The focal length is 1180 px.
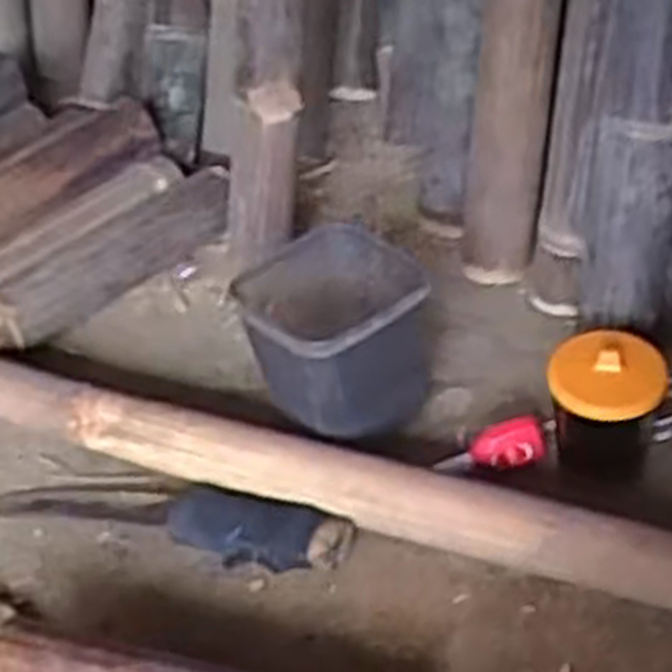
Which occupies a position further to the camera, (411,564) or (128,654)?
(411,564)

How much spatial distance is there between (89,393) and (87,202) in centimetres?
24.0

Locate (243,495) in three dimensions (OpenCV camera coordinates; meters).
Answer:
(-0.063, 0.109, 0.810)

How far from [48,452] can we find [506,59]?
1.499ft

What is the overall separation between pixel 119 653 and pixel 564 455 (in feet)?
1.078

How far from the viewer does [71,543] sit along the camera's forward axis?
0.831 metres

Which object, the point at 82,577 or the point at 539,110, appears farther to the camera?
the point at 539,110

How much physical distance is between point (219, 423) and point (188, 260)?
0.845ft

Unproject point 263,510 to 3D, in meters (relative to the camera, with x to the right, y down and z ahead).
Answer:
(-0.048, 0.116, 0.790)

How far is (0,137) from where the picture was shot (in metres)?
1.194

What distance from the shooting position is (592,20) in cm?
84.2

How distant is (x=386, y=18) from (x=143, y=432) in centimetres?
53.6

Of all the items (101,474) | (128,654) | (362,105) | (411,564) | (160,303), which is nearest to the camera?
(128,654)

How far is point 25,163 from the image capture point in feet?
3.401

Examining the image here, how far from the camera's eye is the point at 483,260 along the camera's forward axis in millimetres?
973

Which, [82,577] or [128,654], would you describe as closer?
[128,654]

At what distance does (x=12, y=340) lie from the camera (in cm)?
95.4

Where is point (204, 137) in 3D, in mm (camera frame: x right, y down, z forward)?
(-124, -188, 1163)

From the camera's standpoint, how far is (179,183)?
106.9cm

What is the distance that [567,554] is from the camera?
27.41 inches

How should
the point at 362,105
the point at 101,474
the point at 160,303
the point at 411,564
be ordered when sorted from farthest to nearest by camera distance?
the point at 362,105
the point at 160,303
the point at 101,474
the point at 411,564

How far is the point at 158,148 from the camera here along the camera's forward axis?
111.0cm

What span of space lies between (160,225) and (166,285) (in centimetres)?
5.0
